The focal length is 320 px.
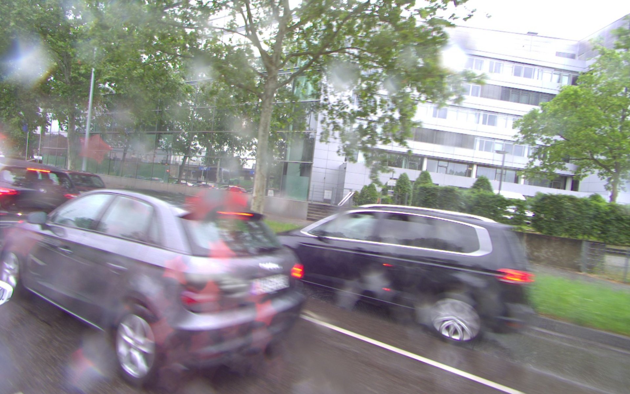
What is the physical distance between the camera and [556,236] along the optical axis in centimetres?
1463

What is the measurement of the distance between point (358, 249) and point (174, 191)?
27.1m

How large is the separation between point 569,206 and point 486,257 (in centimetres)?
1257

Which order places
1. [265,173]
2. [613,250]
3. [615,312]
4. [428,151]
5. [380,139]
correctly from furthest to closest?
[428,151] > [613,250] > [265,173] > [380,139] > [615,312]

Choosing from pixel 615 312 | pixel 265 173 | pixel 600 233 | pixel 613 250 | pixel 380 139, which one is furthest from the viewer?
pixel 600 233

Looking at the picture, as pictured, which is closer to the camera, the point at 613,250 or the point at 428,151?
the point at 613,250

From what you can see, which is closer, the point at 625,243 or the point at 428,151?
the point at 625,243

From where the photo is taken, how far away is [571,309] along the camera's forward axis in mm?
6180

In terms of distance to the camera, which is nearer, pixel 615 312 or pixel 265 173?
pixel 615 312

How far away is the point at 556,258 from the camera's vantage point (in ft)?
46.6

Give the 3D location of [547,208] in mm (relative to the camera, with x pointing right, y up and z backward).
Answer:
(10543, -104, -14787)

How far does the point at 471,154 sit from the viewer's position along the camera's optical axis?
153ft

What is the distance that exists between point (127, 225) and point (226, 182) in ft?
74.4

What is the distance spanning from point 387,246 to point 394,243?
11cm

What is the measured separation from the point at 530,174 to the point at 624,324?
82.3 feet

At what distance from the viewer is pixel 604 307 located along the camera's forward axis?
603 cm

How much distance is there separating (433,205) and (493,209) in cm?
280

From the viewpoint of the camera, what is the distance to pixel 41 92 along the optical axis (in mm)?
17759

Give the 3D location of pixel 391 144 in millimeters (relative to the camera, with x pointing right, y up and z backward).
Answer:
(2481, 1929, -10647)

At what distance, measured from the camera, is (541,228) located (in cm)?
1486

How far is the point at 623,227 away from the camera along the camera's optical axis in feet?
48.8

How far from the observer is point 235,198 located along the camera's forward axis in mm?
24444

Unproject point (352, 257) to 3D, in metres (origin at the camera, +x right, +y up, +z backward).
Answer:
(0.54, -0.73, -4.80)
